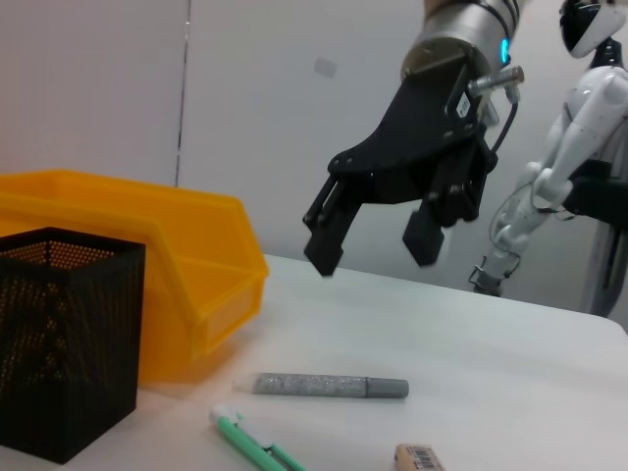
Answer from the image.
Prompt: what depth is the surface at (560, 245) at
(Unit: mm) Number only.
Response: 2455

Prompt: Measure the straight-line distance from the surface at (46, 442) to the glue stick located at (329, 386). (Unit: mm) Number only.
Response: 193

Prompt: Do you think the pen holder located at (64, 343) or the surface at (595, 95) is closer to the camera?
Response: pen holder located at (64, 343)

